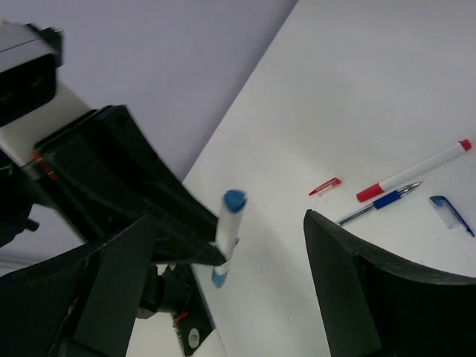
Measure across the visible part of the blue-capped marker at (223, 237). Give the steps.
Actual size ~ 1.3 cm
Opposite edges: (216, 235), (236, 241)
Size in pixels = sqrt((236 - 216)**2 + (241 - 235)**2) = 21 px
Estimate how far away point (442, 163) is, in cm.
29.9
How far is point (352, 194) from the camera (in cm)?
36.5
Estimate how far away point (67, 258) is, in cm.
8.9
